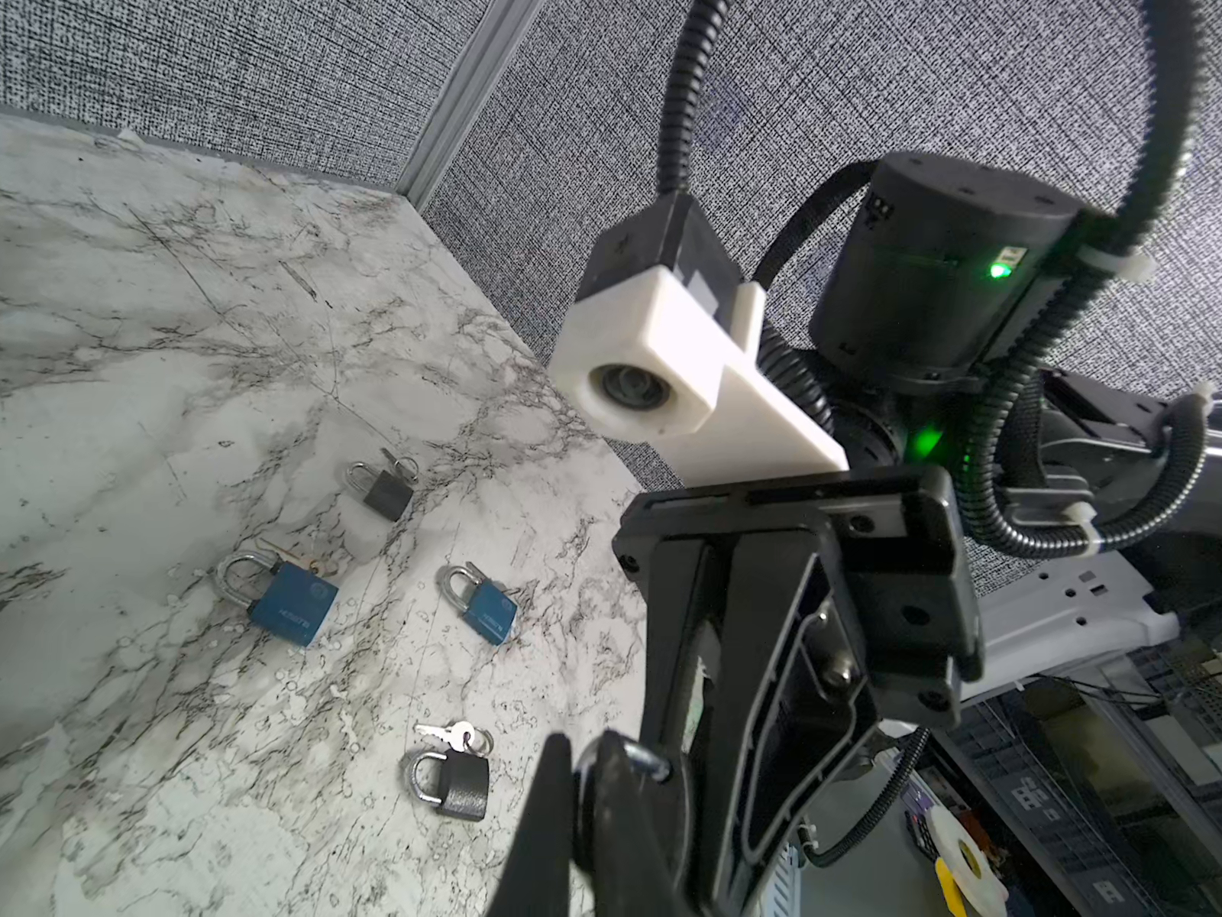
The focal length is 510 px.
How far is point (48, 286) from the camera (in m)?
0.314
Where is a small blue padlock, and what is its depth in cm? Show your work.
Location: (299, 597)
Edges: (220, 562), (323, 620)
Apparent size = √((323 − 220)² + (620 − 562)²) = 118 px
Real size ≈ 6.4 cm
Depth = focal length × real size / apparent size = 510 × 6.4 / 118 = 27.7 cm
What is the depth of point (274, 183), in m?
0.534
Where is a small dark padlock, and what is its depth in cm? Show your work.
Location: (385, 488)
Edges: (359, 462), (412, 497)
Apparent size = √((412 − 359)² + (497 − 462)²) = 64 px
Real size ≈ 4.8 cm
Depth = focal length × real size / apparent size = 510 × 4.8 / 64 = 38.2 cm
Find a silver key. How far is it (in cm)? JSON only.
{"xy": [457, 733], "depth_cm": 32.8}
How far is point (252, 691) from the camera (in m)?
0.266
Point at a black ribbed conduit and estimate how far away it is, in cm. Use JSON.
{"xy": [1175, 33], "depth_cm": 10.0}
